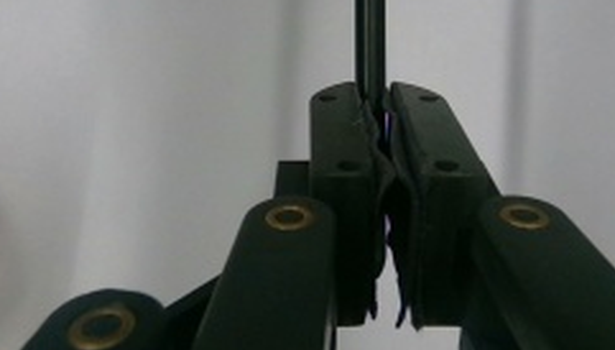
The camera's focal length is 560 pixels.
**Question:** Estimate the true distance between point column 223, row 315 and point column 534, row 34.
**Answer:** 17.1 cm.

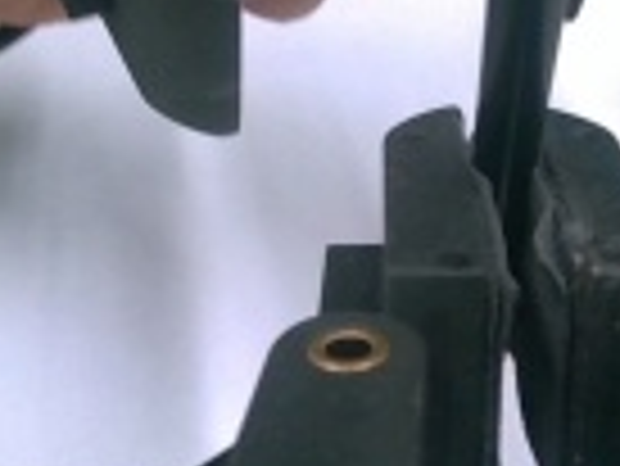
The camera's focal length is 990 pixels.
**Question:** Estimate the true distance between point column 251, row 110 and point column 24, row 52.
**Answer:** 9.8 cm.

